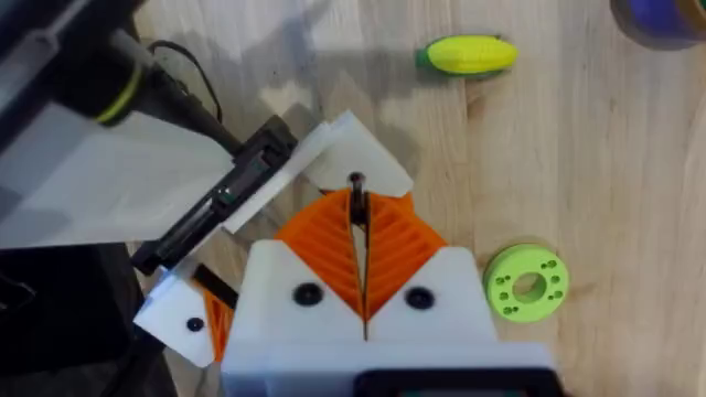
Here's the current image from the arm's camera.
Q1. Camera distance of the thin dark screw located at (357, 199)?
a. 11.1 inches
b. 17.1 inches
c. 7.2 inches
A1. c.

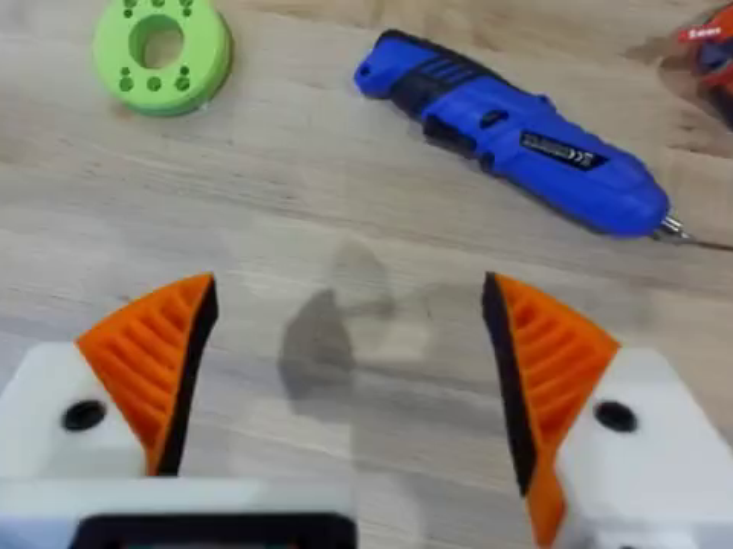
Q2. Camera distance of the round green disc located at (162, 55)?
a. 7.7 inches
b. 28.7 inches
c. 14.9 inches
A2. c.

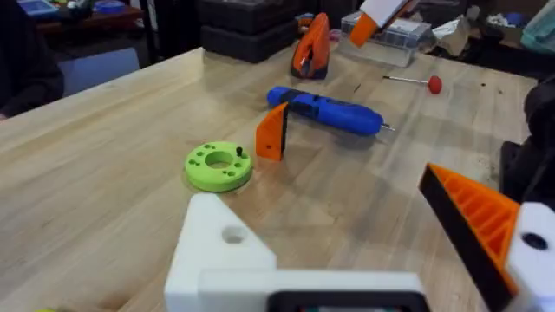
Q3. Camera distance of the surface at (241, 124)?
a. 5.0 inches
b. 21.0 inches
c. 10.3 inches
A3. b.

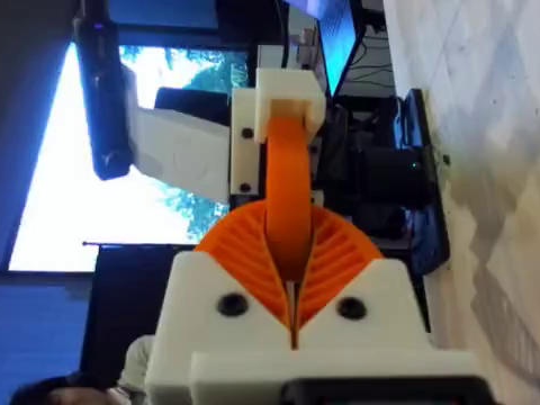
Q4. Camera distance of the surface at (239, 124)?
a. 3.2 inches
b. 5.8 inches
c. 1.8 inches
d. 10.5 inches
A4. d.

